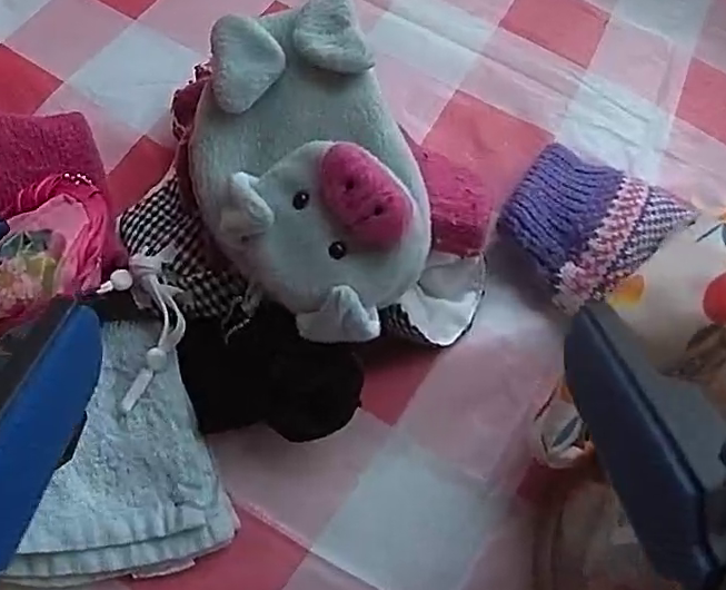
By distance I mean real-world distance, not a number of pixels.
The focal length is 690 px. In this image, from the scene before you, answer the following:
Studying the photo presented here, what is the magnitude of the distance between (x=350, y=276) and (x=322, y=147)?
0.04 metres

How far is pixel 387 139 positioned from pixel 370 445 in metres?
0.12

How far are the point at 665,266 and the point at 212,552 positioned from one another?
18.8 centimetres

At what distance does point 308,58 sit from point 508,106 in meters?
0.14

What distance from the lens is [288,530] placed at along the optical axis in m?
0.25

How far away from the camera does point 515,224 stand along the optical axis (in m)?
0.28

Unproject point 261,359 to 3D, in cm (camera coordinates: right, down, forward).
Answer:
(-3.4, 2.2, 23.0)

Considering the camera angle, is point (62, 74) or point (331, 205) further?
point (62, 74)

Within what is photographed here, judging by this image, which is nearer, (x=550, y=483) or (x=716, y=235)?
(x=716, y=235)

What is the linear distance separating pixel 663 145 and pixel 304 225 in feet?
0.70

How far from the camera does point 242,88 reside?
227mm

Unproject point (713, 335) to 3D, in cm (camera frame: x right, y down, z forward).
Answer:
(10.7, 1.8, 19.2)

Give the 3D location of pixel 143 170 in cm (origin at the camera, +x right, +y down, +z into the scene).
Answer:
(-10.0, -5.4, 29.7)

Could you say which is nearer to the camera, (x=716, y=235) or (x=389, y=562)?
(x=716, y=235)

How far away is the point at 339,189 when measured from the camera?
213 mm

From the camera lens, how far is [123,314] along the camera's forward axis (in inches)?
9.97

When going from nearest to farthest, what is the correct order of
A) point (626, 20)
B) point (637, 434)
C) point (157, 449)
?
1. point (637, 434)
2. point (157, 449)
3. point (626, 20)

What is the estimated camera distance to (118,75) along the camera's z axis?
315mm

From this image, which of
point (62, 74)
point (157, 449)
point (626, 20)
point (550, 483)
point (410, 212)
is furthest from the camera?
point (626, 20)

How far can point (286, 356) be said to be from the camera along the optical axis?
227 millimetres

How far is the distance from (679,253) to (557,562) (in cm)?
11.7

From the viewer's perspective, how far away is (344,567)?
242 mm

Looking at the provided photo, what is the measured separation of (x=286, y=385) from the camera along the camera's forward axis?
0.23 metres
